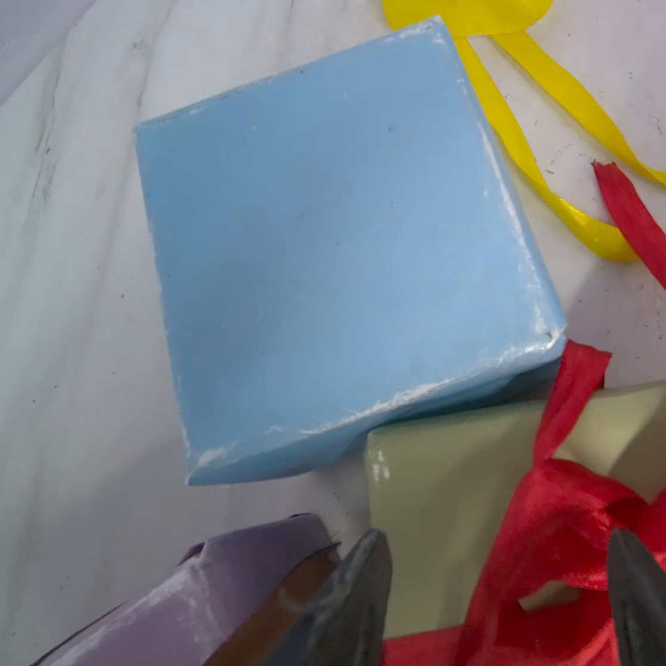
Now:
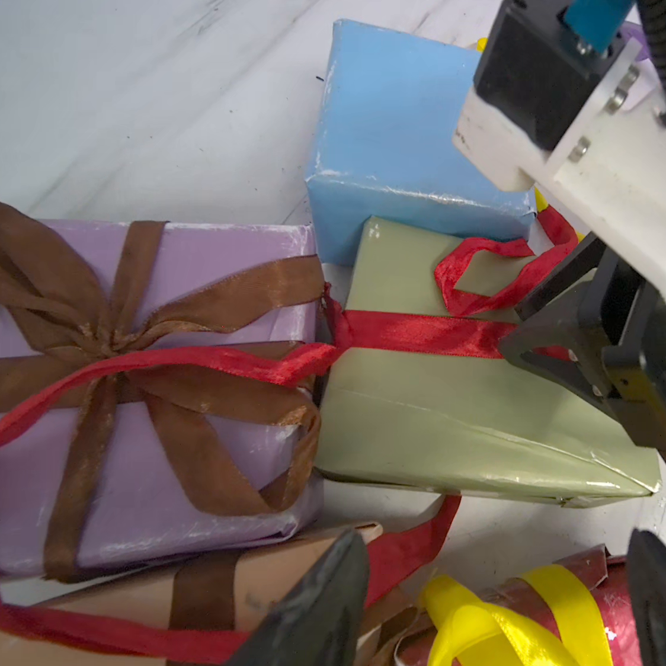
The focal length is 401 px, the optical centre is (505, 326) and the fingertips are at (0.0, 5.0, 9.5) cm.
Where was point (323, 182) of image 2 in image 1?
[212, 472]
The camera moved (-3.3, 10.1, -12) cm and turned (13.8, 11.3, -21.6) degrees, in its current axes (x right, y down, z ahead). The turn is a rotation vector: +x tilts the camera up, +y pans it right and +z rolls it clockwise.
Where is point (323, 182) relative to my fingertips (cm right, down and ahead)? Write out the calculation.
Same point in image 1: (212, 472)
Lens distortion: small
With the camera's turn undone = (212, 472) rotated by (-13.8, -11.3, 21.6) degrees = (-43, 455)
Parallax in x = -43 - 323 = -366 px
Pixels from centre = -43 - 505 = -548 px
Depth = (focal length × move right - pixels from centre × move ahead) / parallax = (401 × (-3.3) - (-548) × (-12)) / (-366) = (-1323.3 - 6576) / (-366) = -7899.3 / (-366) = 21.6 cm
Right of the camera ≈ -9.8 cm
Down from the camera ≈ -7.3 cm
From the fingertips = (right, down, depth) - fingertips = (-9.8, -7.3, 21.6) - (0.0, 5.0, 9.5) = (-9.8, -12.3, 12.1) cm
Is that point where the fingertips would close? no
